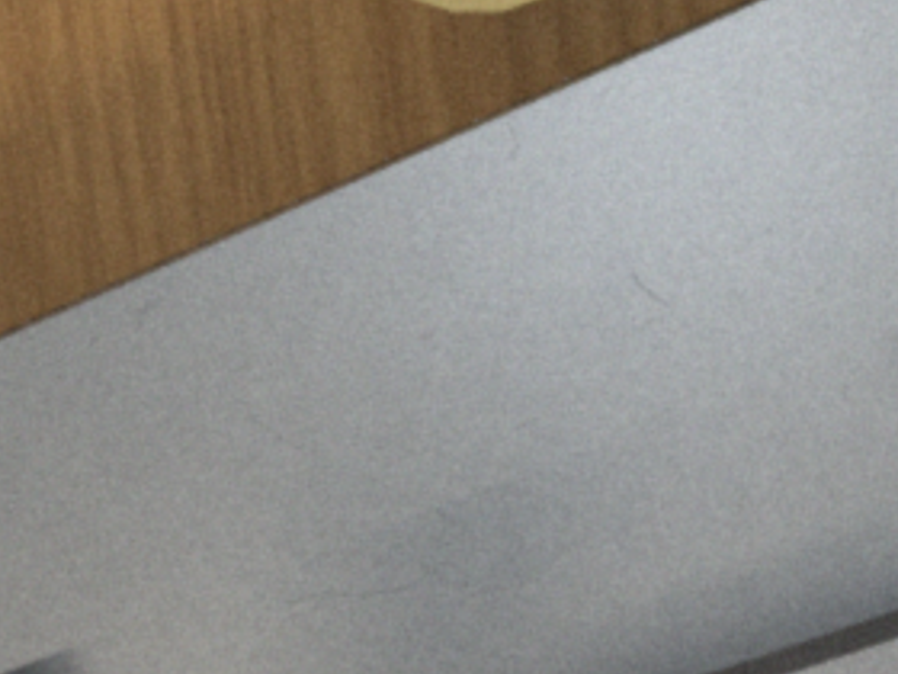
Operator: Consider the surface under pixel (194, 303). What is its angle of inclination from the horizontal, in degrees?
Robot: 0 degrees
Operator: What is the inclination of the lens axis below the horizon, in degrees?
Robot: 72 degrees
